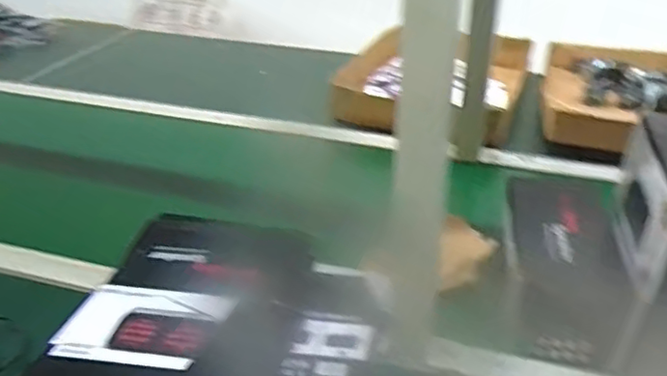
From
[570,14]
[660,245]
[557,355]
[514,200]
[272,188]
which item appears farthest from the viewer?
[570,14]

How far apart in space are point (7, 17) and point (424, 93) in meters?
1.666

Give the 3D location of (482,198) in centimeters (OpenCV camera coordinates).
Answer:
(24.1, 1.7, 101.2)

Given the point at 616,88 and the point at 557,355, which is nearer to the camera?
the point at 557,355

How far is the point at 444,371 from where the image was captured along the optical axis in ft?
1.932

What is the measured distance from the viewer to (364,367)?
585 mm

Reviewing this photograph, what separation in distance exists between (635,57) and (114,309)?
120.3 centimetres

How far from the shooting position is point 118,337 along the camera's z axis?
60.1 centimetres

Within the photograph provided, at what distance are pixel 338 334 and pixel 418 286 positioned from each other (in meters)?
0.090

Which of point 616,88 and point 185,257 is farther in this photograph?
point 616,88

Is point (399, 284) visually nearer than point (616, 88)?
Yes

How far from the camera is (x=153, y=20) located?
2.759m

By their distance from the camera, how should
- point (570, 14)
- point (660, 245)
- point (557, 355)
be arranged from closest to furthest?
point (660, 245), point (557, 355), point (570, 14)

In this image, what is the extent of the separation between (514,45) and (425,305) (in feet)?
3.194

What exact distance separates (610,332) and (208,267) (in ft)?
1.466

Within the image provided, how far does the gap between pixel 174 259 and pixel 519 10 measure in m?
1.303

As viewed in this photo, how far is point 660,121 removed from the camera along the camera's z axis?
25.25 inches

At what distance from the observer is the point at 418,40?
47.6 centimetres

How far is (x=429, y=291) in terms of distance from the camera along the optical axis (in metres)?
0.598

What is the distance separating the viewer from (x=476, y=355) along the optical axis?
630 millimetres

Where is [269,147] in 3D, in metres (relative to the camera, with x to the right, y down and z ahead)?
(-0.137, -0.088, 1.360)

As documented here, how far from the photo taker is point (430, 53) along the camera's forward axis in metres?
0.487

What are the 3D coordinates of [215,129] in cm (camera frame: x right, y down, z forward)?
(-26.4, -13.2, 141.7)
